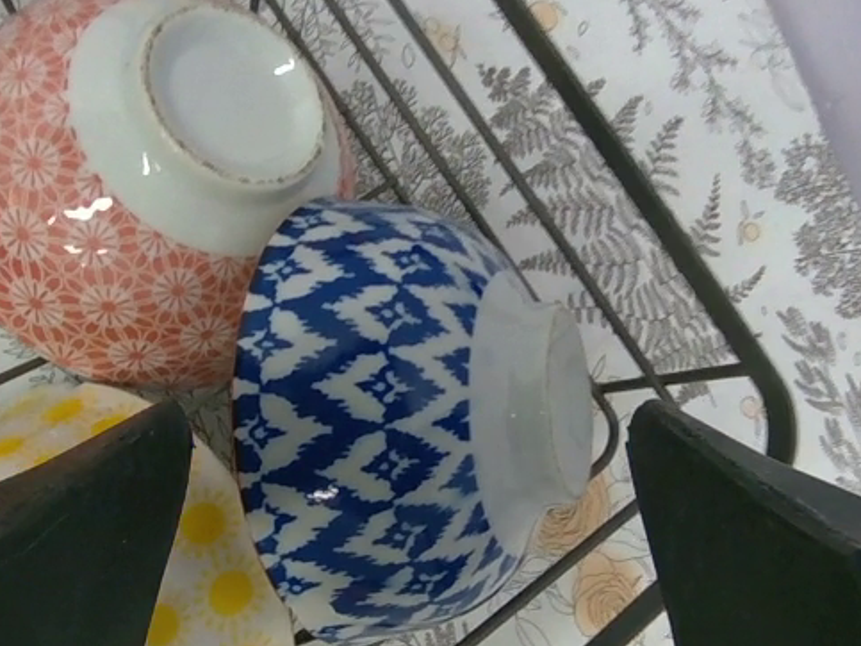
1. Determine whether the blue-and-white bowl is narrower than 0.04 meters.
a) No
b) Yes
a
